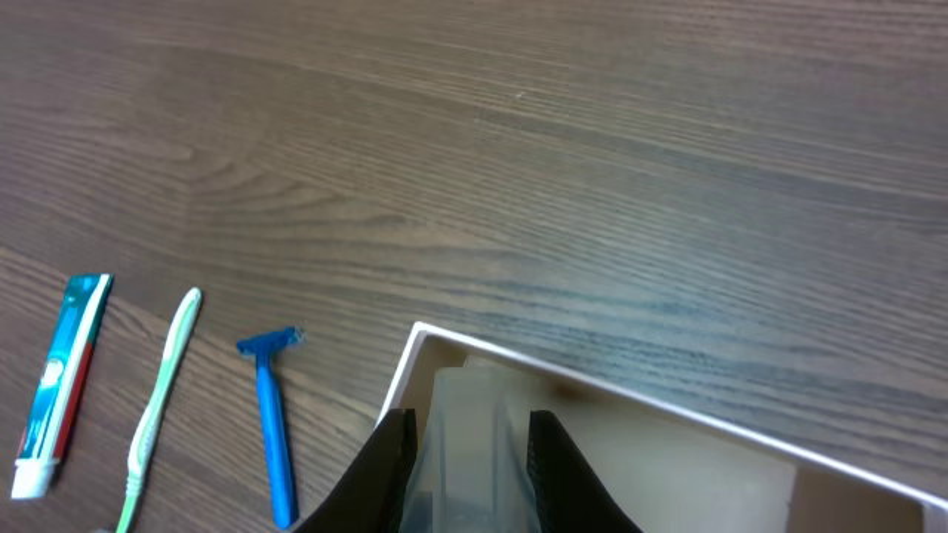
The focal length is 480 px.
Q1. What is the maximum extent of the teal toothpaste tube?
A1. about 14.6 centimeters

